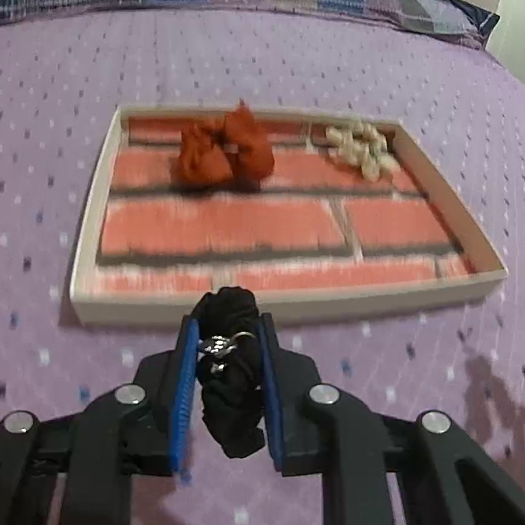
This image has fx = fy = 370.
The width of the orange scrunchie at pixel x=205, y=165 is 8.4 cm.
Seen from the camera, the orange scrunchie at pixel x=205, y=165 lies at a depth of 30.7 cm.
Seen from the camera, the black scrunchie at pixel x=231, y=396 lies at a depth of 10.3 cm.
